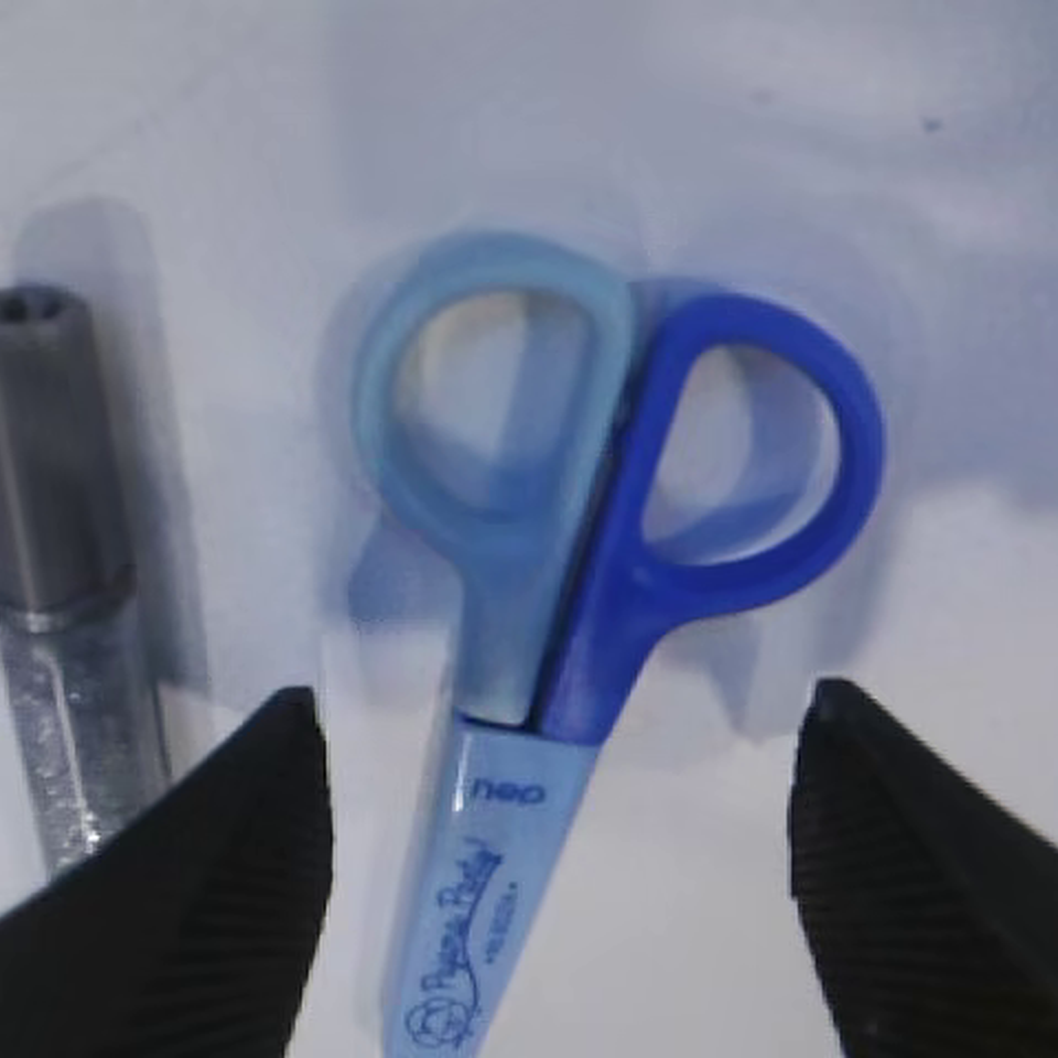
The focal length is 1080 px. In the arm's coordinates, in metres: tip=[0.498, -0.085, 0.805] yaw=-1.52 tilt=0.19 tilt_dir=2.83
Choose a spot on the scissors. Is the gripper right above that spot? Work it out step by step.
Scissors: pixel (571, 600)
Where the gripper would land: (554, 712)
Offset right in the picture ≈ 0.002 m
Offset up in the picture ≈ 0.013 m
Picture right, in the arm's axes = (cos(yaw), sin(yaw)) = (cos(-1.52), sin(-1.52)) = (0.051, -0.999)
Picture up, in the arm's axes = (-sin(yaw), cos(yaw)) = (0.999, 0.051)
Move = offset right × picture right + offset up × picture up = 0.002 × (0.051, -0.999) + 0.013 × (0.999, 0.051) = (0.013, -0.001) m
Target = tip + move = (0.498, -0.085) + (0.013, -0.001) = (0.511, -0.086) m
Distance to move = √(0.013² + (-0.001)²) = 0.013 m
Lined up (within 0.02 m)? 0.013 < 0.02, so yes
